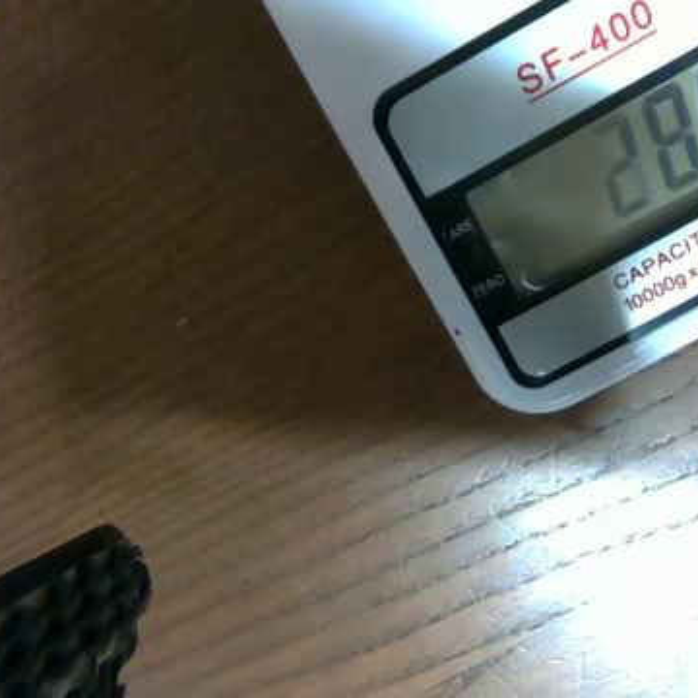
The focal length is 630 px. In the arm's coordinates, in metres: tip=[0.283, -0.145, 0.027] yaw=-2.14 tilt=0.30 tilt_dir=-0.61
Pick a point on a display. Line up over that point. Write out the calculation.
Display: pixel (662, 154)
Spot straight below the gripper: (434, 479)
Offset right in the picture ≈ 0.036 m
Offset up in the picture ≈ 0.064 m
Picture right, in the arm's axes = (cos(yaw), sin(yaw)) = (cos(-2.14), sin(-2.14)) = (-0.539, -0.842)
Picture up, in the arm's axes = (-sin(yaw), cos(yaw)) = (0.842, -0.539)
Move = offset right × picture right + offset up × picture up = 0.036 × (-0.539, -0.842) + 0.064 × (0.842, -0.539) = (0.034, -0.065) m
Target = tip + move = (0.283, -0.145) + (0.034, -0.065) = (0.317, -0.210) m
Length of the move = √(0.034² + (-0.065)²) = 0.073 m
Lined up already (within 0.02 m)? 0.073 ≥ 0.02, so no
